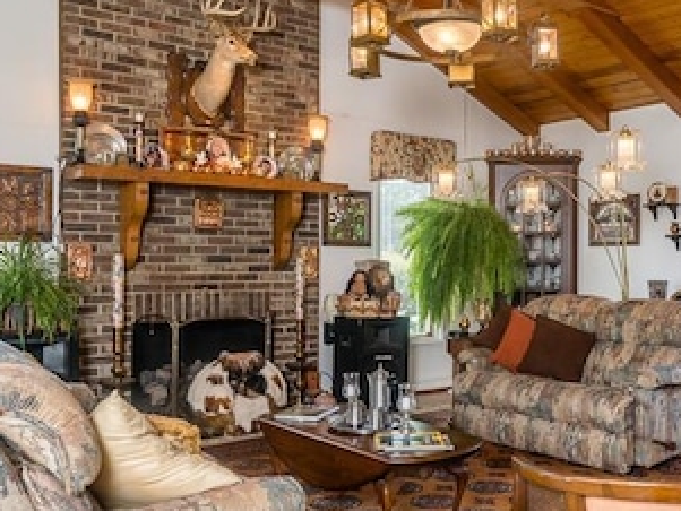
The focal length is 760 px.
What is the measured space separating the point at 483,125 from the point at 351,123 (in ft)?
5.12

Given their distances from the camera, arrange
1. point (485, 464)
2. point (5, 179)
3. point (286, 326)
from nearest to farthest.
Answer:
point (485, 464) < point (5, 179) < point (286, 326)

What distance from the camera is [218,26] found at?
5950 millimetres

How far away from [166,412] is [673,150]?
4738 mm

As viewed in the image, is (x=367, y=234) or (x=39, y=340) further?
(x=367, y=234)

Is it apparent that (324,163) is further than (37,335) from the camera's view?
Yes

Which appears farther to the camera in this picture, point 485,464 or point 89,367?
point 89,367

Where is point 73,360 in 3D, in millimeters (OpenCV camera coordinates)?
(-1691, 683, 5254)

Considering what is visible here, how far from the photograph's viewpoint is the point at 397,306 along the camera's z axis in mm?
6328

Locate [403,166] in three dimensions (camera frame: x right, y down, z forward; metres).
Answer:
(0.60, -0.81, 6.91)

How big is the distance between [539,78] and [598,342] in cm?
307

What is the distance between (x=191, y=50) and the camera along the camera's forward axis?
19.8 ft

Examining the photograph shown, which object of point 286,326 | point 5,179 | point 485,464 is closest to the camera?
point 485,464

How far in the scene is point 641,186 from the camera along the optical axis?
6707 millimetres

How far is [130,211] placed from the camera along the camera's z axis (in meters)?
5.57

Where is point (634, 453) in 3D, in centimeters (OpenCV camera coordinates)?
(164, 111, 403)

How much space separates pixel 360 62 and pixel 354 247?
11.2 feet

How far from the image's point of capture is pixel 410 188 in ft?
23.3

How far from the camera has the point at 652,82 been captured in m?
6.01

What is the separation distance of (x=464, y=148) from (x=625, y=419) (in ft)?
12.9

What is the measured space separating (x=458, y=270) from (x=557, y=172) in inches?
56.4

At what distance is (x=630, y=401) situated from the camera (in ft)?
13.0

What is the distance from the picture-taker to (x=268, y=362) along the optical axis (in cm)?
594
